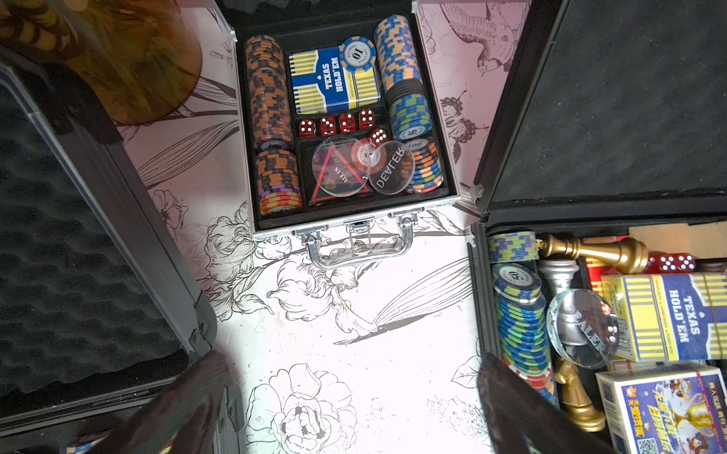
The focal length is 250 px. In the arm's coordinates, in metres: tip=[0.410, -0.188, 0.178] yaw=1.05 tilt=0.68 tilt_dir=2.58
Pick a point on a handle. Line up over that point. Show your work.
Handle: at (357, 257)
Spot straight below the gripper: (347, 312)
Error right in the picture ≈ 0.009 m
Error up in the picture ≈ 0.050 m
Picture right, in the arm's axes = (cos(yaw), sin(yaw)) = (cos(1.05), sin(1.05)) = (0.498, 0.867)
Picture up, in the arm's axes = (-sin(yaw), cos(yaw)) = (-0.867, 0.498)
Move = error right × picture right + error up × picture up = 0.009 × (0.498, 0.867) + 0.050 × (-0.867, 0.498) = (-0.039, 0.033) m
New position = tip + move = (0.410, -0.188) + (-0.039, 0.033) = (0.371, -0.155) m
Distance to move = √((-0.039)² + 0.033²) = 0.051 m
Lined up to begin with (within 0.02 m)? 0.051 ≥ 0.02, so no
